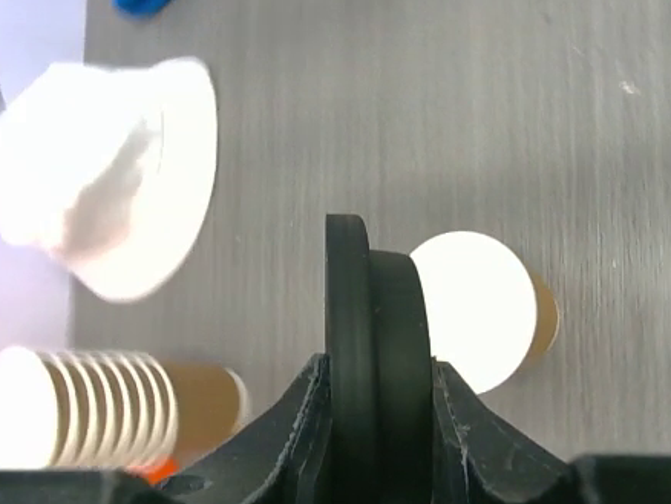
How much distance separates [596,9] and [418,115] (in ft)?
0.459

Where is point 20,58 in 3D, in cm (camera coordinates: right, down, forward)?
(-34.1, -20.9, 70.5)

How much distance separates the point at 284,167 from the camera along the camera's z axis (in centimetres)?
53.6

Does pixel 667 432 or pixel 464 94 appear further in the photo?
pixel 464 94

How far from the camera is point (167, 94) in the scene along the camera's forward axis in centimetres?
59.3

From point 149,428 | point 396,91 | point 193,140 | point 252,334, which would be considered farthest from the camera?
point 193,140

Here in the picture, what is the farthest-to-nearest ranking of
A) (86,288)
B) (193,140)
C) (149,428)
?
1. (86,288)
2. (193,140)
3. (149,428)

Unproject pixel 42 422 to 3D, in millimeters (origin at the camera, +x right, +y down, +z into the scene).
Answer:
(-182, 106, 384)

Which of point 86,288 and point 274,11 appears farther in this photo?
point 86,288

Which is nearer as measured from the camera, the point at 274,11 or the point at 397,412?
the point at 397,412

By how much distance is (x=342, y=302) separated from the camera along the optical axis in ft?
0.379

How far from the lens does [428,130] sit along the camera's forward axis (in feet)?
1.485

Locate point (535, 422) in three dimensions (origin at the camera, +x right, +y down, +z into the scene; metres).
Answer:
(0.130, 0.110, 0.373)

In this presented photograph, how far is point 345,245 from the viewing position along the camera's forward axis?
4.95 inches

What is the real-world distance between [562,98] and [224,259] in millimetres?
325

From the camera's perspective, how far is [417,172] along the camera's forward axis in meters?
0.453

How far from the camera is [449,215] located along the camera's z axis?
0.432m

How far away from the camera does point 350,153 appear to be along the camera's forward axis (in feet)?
1.622

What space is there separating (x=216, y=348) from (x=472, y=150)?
11.52 inches

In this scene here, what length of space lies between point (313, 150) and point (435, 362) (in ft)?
1.320

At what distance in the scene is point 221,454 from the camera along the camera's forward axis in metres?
0.086

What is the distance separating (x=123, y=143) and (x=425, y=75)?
268 mm

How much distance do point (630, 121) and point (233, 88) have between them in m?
0.364
